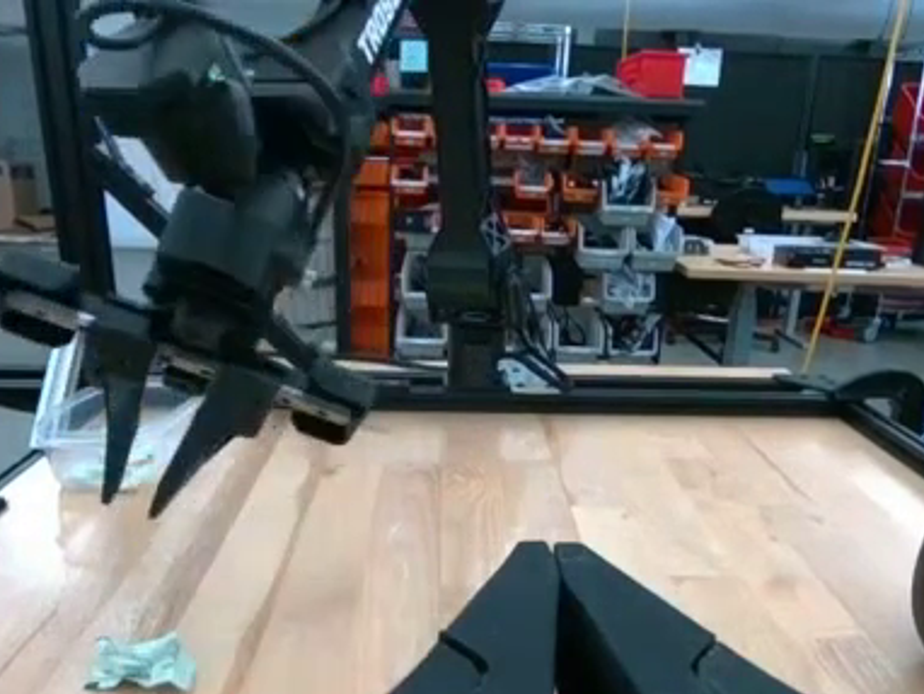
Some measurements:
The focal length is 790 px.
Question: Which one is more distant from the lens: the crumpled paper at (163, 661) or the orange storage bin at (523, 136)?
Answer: the orange storage bin

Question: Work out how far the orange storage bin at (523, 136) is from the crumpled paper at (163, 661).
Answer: 199.8 cm

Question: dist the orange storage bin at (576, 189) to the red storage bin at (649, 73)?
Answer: 43.1 cm

